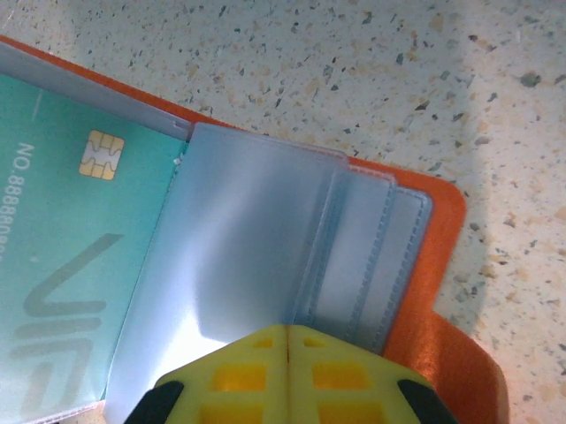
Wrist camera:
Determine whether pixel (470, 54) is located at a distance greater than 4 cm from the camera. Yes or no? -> Yes.
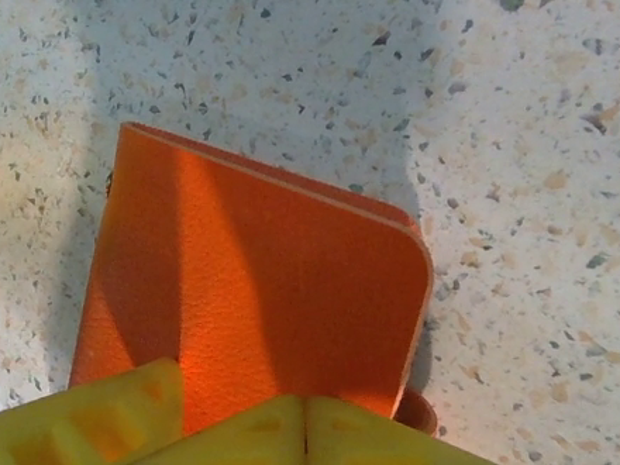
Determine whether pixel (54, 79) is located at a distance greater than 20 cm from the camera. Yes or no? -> No.
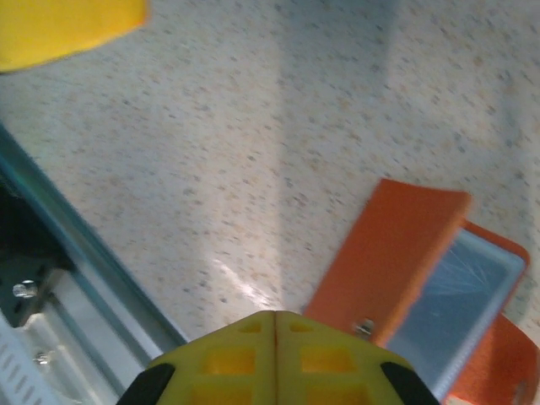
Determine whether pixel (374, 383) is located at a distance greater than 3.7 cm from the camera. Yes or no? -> Yes.
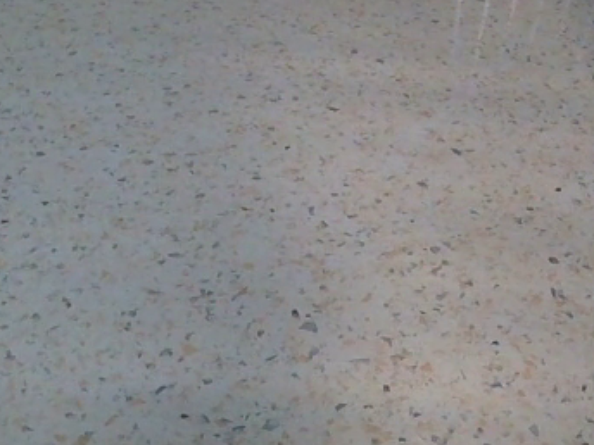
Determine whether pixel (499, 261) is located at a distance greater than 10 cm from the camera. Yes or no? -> Yes.
